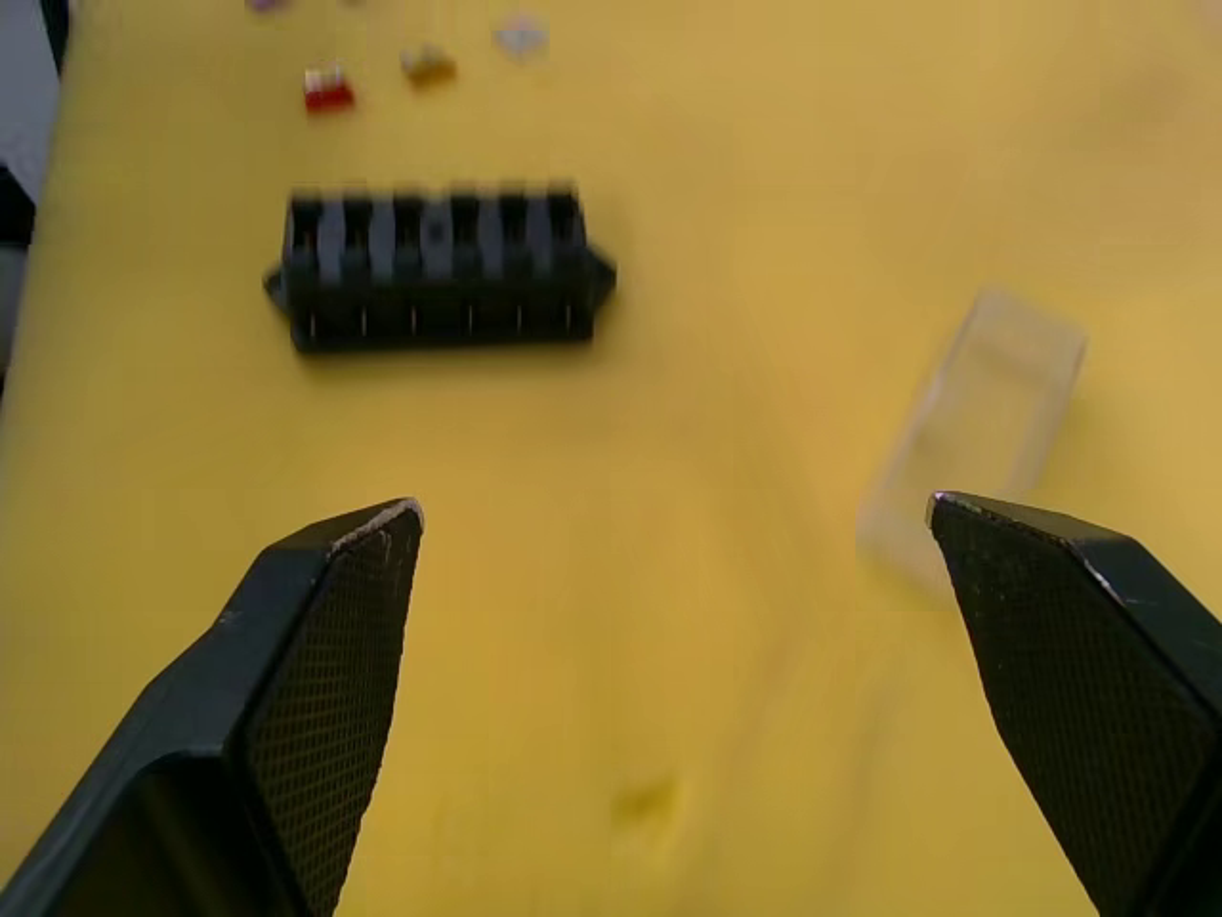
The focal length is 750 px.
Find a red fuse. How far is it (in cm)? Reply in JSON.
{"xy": [329, 90], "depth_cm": 27.7}
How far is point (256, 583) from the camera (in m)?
0.07
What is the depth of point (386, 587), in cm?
8.8
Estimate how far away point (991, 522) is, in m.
0.09
